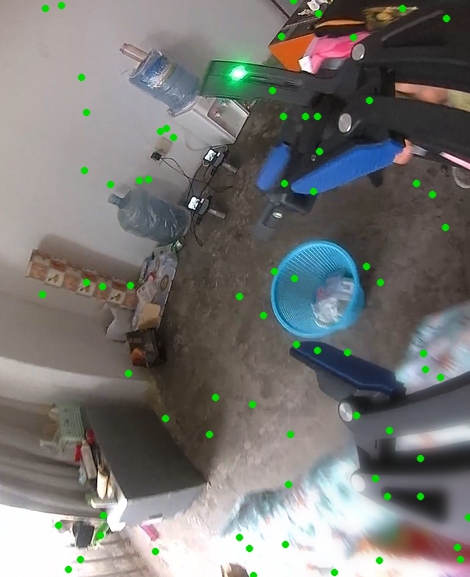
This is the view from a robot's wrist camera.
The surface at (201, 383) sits 1.165 meters from the camera.
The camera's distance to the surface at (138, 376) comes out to 1.396 meters.
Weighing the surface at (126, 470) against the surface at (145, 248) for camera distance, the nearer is the surface at (126, 470).
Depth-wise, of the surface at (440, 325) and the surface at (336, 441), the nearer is the surface at (440, 325).
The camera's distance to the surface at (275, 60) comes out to 1.458 meters.
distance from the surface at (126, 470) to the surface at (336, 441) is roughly 0.819 meters
